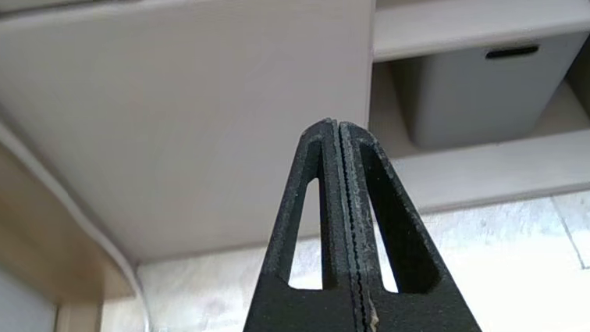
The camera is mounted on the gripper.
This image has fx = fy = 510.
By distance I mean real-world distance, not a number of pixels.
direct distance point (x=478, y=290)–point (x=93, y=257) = 63.6 centimeters
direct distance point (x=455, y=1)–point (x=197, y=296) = 62.9 centimeters
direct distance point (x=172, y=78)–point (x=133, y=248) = 42.8 centimeters
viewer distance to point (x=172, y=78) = 55.3 centimeters
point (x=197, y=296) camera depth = 90.2 centimeters
